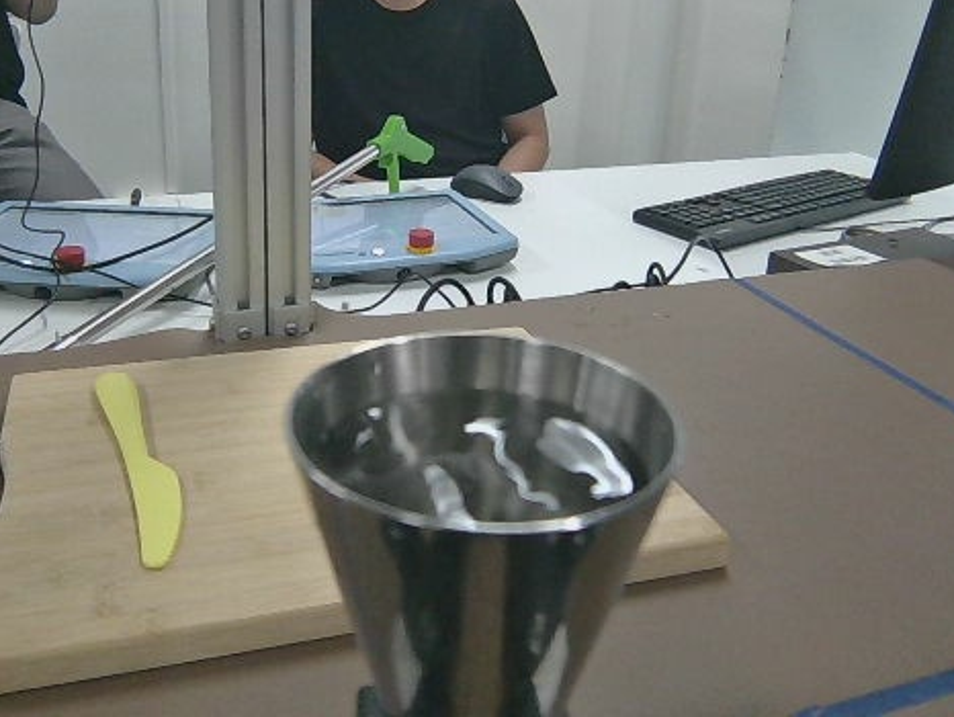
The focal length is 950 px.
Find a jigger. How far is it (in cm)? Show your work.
Location: (480, 558)
Edge pixels: (320, 525), (647, 525)
Apparent size = 647 - 320 = 327 px
Actual size ≈ 3.6 cm
Distance from the camera = focal length · actual size / apparent size = 950 · 3.6 / 327 = 10.5 cm
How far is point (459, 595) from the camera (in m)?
0.101
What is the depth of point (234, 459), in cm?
48.5
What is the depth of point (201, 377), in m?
0.566
